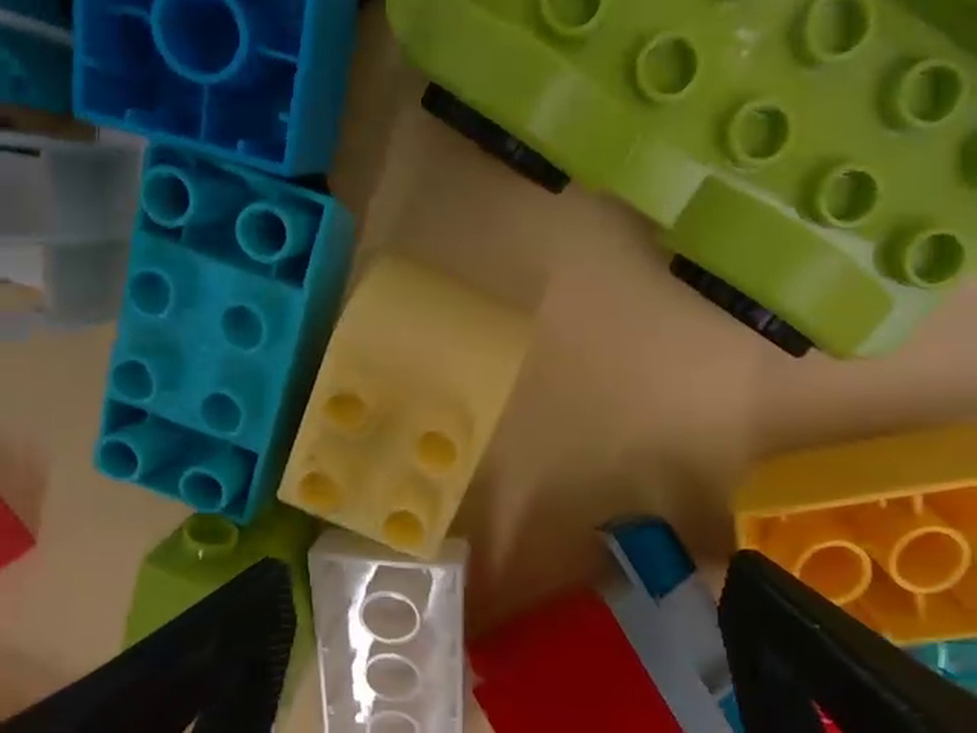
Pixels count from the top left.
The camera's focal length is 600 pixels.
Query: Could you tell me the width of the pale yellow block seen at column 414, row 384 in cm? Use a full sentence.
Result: A gripper closing on the pale yellow block seen at column 414, row 384 needs an opening of about 3.2 centimetres.
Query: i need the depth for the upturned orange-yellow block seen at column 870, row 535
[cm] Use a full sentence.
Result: The scene depth at the upturned orange-yellow block seen at column 870, row 535 is 11.0 centimetres.
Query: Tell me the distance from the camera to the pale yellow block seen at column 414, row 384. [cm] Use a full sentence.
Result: Along the camera's viewing axis, the pale yellow block seen at column 414, row 384 is 10.5 centimetres out.
